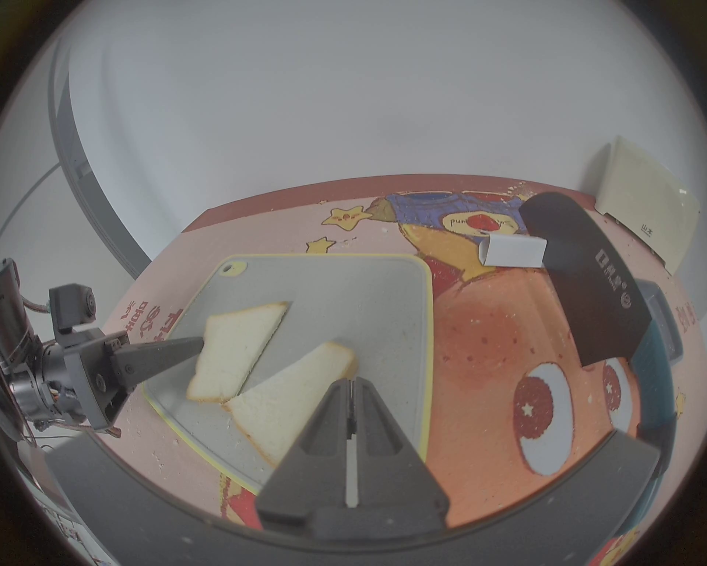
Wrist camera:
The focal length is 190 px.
I'd like the distance from the camera to the point at (x=304, y=324).
13.9 cm.
I need to know which is nearer the camera, the point at (x=196, y=146) or the point at (x=507, y=299).
The point at (x=507, y=299).
depth from camera for the point at (x=235, y=335)
13.4 cm.
From where this photo was taken, how far away is the point at (x=357, y=368)?
10.8 cm.
